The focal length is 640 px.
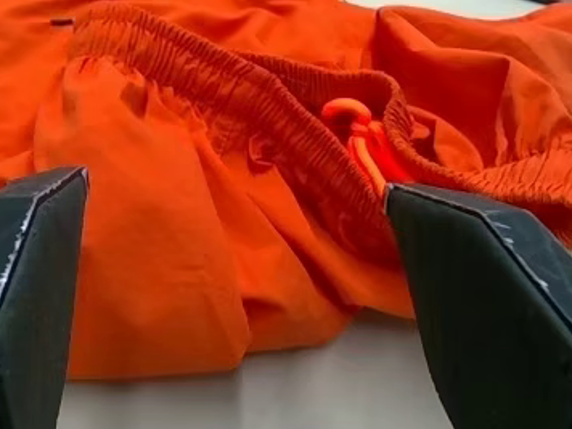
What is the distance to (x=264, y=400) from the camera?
23.7 cm

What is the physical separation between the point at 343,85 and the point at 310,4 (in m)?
0.115

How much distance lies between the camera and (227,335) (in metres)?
0.201

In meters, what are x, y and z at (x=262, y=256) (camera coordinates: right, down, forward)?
(-0.008, 0.014, 0.224)

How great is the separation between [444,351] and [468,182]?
136mm

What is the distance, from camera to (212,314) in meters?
0.197

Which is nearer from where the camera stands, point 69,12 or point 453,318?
point 453,318

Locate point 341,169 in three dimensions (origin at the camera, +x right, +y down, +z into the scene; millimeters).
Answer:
(20, -17, 243)

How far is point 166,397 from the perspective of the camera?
223mm

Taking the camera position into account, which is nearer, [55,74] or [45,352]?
[45,352]

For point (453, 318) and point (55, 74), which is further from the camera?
point (55, 74)

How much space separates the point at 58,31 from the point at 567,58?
26.2 centimetres

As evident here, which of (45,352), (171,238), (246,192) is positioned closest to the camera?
(45,352)

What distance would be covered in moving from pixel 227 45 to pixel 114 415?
0.621 ft

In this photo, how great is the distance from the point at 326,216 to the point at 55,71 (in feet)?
0.466

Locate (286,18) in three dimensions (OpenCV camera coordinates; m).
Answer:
(0.001, -0.106, 0.338)

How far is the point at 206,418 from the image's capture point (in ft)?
0.739

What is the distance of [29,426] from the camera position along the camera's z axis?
6.8 centimetres

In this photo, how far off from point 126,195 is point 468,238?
0.424 feet

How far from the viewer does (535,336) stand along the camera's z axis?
7.1cm

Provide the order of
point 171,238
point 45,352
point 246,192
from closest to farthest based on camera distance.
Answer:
point 45,352, point 171,238, point 246,192

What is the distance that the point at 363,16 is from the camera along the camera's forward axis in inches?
13.51

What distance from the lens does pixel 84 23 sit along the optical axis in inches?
9.47
